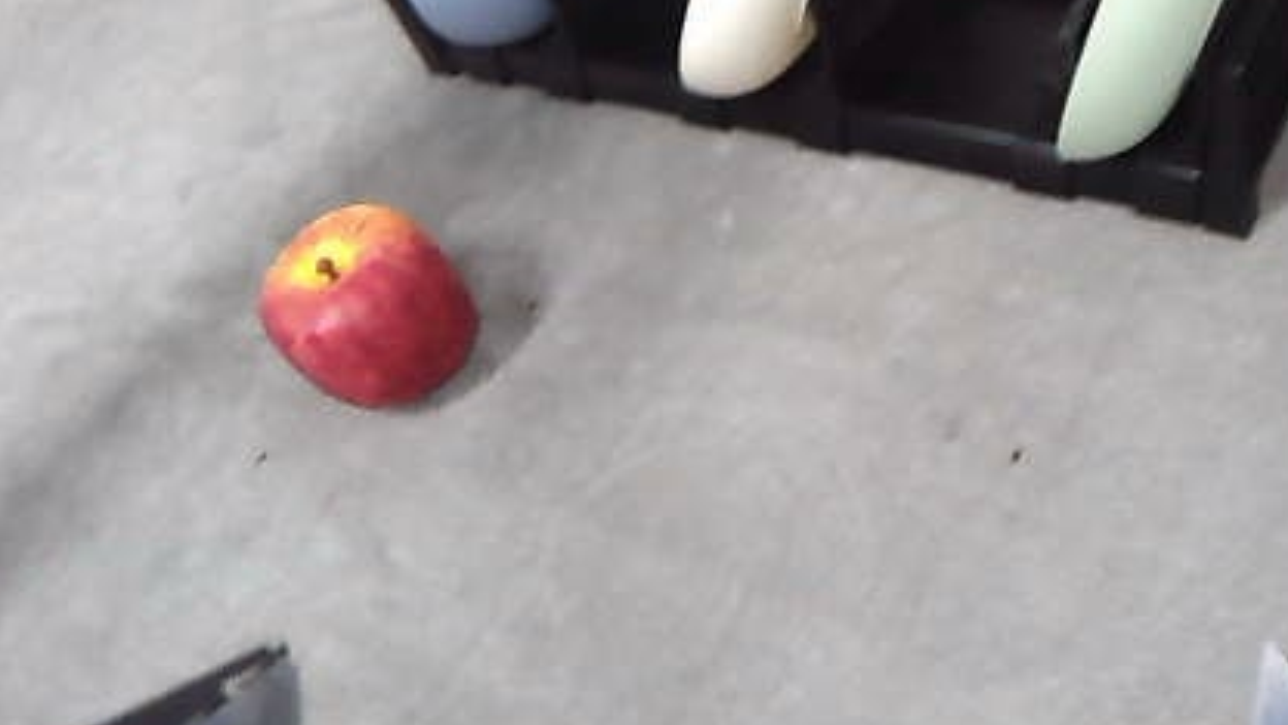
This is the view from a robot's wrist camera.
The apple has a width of 3.0 in.
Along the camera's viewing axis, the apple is 19.8 in out.
